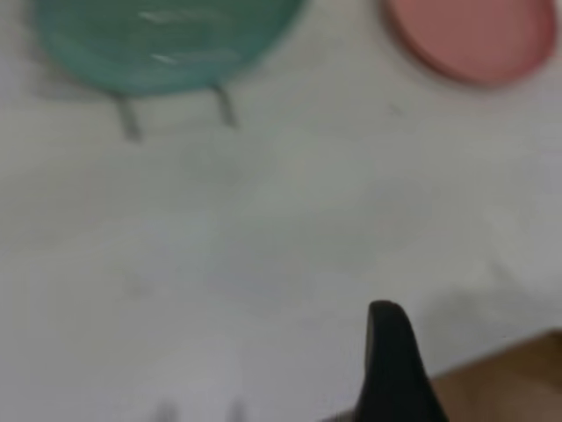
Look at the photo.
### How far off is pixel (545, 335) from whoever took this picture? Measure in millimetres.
472

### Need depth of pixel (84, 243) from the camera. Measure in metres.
0.410

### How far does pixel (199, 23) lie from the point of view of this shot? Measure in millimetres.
444

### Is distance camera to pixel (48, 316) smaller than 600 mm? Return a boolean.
True

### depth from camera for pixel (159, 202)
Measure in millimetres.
435

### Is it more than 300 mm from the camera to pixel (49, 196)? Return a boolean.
True

